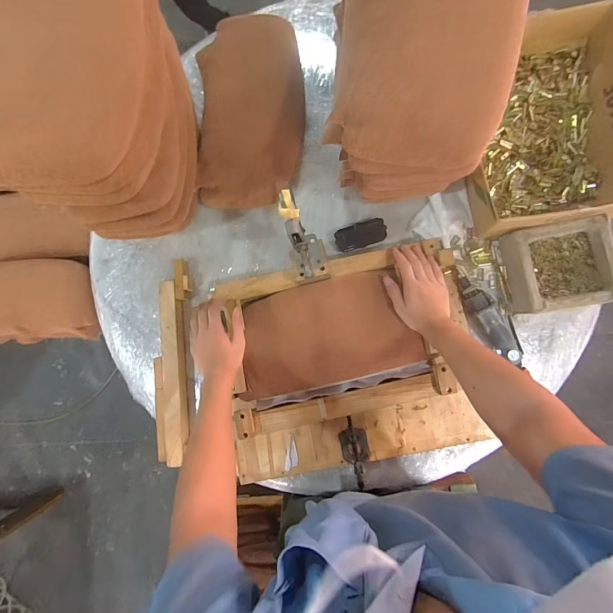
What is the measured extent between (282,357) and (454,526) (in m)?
0.430

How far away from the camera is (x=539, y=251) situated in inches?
26.56

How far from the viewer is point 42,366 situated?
174.2 centimetres

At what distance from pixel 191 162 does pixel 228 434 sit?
538mm

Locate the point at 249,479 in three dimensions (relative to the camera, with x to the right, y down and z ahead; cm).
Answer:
(-12.5, 37.7, 73.8)

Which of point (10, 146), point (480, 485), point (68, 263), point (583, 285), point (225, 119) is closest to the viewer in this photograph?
point (10, 146)

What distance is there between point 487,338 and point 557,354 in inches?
5.89

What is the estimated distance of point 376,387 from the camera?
67.8cm

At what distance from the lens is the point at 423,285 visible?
0.637 meters

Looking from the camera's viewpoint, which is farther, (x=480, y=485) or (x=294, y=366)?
(x=480, y=485)

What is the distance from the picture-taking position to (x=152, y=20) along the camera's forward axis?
52.2 centimetres

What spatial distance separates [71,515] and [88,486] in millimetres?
167

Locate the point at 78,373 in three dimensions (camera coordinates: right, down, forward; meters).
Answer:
(-1.148, 0.337, 1.707)

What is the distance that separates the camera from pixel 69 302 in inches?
44.54

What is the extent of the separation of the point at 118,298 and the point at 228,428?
0.478 meters

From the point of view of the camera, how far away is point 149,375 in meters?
0.807

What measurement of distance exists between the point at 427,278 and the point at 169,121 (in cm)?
54.8

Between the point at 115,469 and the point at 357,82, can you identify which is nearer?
the point at 357,82

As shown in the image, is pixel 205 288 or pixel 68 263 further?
pixel 68 263

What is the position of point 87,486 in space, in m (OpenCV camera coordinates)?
(-1.100, 0.904, 1.703)

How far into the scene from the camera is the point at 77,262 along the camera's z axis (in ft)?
3.637

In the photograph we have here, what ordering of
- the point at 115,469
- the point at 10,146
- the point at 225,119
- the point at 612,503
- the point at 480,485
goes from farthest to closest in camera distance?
1. the point at 115,469
2. the point at 480,485
3. the point at 225,119
4. the point at 10,146
5. the point at 612,503

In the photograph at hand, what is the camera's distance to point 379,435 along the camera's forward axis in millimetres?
705
